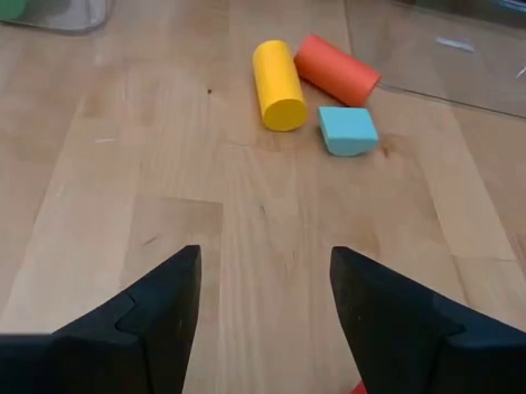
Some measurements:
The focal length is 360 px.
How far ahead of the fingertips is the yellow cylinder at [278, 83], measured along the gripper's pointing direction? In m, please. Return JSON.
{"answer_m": 0.149}
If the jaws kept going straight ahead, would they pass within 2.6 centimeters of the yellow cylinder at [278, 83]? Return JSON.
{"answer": false}
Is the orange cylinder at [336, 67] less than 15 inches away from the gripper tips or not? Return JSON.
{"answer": true}
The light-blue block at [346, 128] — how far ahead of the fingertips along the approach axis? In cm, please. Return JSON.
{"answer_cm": 14.0}
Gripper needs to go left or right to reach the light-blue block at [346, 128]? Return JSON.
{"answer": "right"}
